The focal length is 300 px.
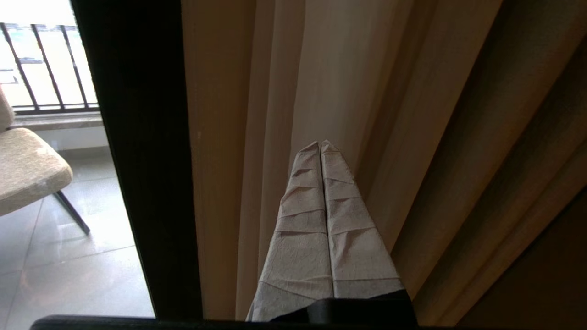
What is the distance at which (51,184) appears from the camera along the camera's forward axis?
1240 millimetres

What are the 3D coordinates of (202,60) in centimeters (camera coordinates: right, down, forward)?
(-12.8, -14.7, 39.8)

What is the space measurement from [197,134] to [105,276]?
1.26 metres

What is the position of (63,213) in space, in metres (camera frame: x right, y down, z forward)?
(-1.257, 0.235, 1.579)

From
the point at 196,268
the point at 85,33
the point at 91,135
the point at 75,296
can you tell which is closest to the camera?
the point at 85,33

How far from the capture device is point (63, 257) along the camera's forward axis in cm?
137.9

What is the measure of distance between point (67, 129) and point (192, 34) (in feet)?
6.13

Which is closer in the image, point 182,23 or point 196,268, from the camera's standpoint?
point 182,23

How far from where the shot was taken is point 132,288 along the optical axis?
51.91 inches

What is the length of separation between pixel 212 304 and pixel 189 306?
8.7 centimetres

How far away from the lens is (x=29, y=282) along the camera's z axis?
1.27 m

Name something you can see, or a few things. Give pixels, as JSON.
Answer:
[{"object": "curtain folds", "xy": [348, 92]}]

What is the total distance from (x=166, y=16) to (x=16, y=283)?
152.4cm

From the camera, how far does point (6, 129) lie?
1.45 meters

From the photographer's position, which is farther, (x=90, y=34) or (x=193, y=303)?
(x=193, y=303)

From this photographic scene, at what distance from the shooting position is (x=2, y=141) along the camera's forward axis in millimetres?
1383

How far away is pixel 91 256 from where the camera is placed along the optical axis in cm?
140.9

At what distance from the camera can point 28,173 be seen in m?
1.23
